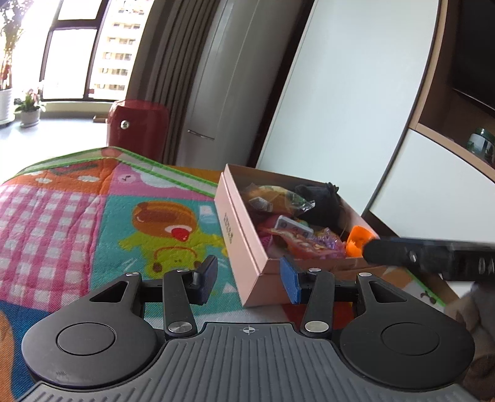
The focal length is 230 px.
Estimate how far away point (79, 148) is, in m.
1.447
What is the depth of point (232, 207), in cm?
26.4
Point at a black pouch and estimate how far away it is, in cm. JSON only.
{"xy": [321, 201], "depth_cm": 32.7}
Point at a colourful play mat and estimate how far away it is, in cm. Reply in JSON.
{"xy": [92, 223], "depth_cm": 23.1}
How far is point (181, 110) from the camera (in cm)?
98.3
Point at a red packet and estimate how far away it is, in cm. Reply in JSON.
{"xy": [303, 244], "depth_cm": 24.5}
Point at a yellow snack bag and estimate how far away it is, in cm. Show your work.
Location: (272, 198)
Endpoints: (275, 214), (279, 186)
Apparent size = sqrt((279 - 275)^2 + (214 - 186)^2) = 28 px
Real size ≈ 3.9 cm
Distance from the camera = focal length * real size / apparent size = 230 * 3.9 / 28 = 32.0 cm
